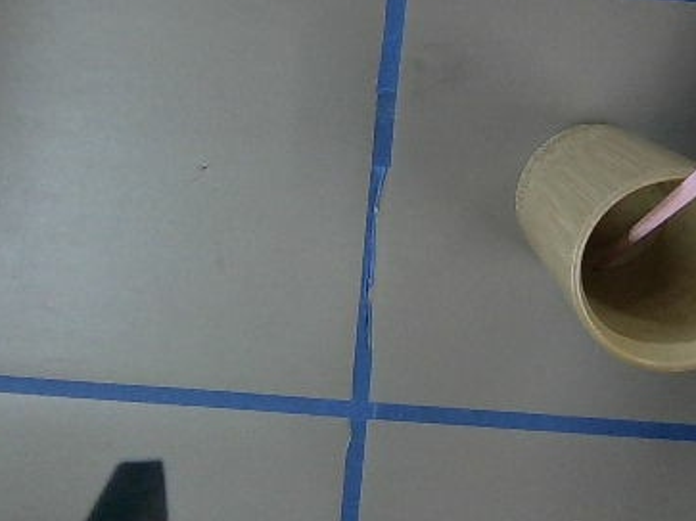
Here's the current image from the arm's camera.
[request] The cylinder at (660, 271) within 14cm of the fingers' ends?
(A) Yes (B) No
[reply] B
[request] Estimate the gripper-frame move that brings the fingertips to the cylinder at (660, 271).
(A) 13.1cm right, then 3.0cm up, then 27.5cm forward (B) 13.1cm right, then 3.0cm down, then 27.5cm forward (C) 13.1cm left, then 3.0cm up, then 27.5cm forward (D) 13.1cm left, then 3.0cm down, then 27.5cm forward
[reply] B
